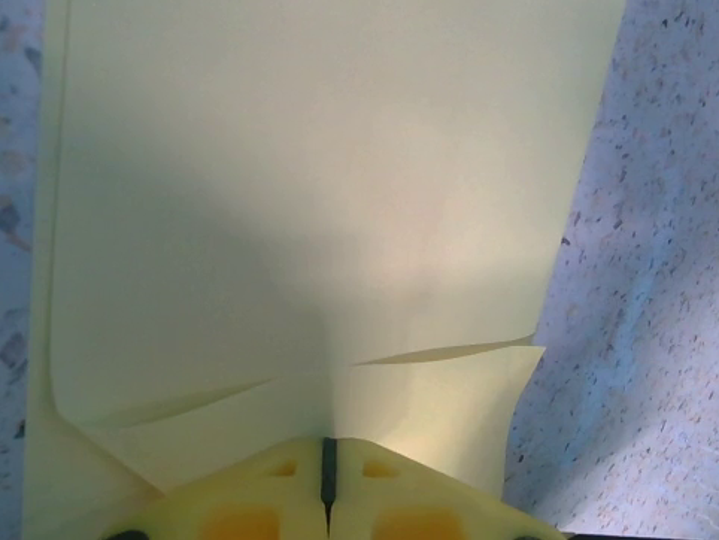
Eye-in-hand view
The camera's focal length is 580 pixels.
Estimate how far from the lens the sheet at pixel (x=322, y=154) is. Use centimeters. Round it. 8 centimeters
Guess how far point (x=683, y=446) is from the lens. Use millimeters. 227 millimeters
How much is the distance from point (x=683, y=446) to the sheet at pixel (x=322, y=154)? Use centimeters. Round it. 21 centimeters
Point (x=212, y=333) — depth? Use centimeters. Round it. 7 centimeters
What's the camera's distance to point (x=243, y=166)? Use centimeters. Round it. 7 centimeters
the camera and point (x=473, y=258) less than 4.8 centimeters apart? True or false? False
